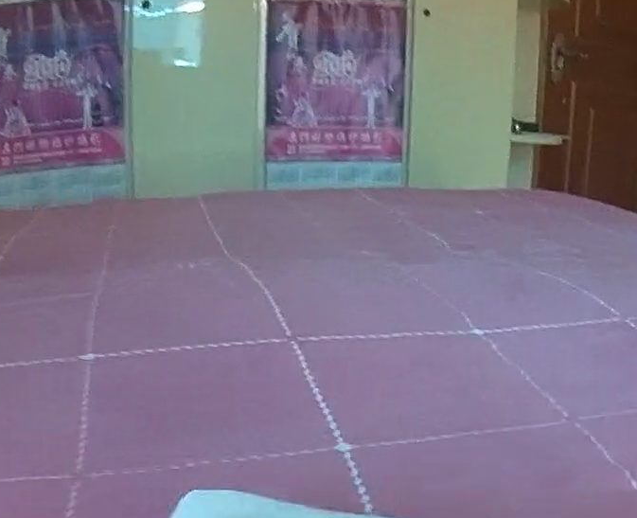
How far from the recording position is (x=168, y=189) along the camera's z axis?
1.833 meters

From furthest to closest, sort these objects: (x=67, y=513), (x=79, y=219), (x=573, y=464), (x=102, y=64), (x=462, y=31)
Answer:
(x=462, y=31) > (x=102, y=64) > (x=79, y=219) > (x=573, y=464) > (x=67, y=513)

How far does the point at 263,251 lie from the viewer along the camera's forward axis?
2.757 feet

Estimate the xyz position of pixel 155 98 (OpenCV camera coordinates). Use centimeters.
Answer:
(-41.1, -42.1, 176.9)

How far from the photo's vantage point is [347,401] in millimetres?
455

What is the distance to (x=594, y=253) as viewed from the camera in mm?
887

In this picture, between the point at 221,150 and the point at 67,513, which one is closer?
the point at 67,513

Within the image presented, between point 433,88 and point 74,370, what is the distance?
1.665 meters

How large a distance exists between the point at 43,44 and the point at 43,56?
0.105ft

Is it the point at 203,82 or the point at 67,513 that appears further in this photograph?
the point at 203,82

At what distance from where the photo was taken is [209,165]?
1849 millimetres

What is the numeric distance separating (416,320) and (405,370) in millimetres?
102

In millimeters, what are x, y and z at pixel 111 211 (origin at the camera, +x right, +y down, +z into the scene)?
(-342, -88, 1157)

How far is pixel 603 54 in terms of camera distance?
8.540 ft

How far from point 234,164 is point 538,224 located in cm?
98.3

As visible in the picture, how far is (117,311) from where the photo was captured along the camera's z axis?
0.601m

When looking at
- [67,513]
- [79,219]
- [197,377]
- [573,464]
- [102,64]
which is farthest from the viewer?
[102,64]

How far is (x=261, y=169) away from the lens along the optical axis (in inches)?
74.53

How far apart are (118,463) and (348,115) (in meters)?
1.640

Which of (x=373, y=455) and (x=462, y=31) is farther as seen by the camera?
(x=462, y=31)

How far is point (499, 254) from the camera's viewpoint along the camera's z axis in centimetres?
85.2

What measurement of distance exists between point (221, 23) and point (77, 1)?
37.4 centimetres

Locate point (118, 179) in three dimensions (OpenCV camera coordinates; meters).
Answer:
(-0.509, -0.218, 1.786)
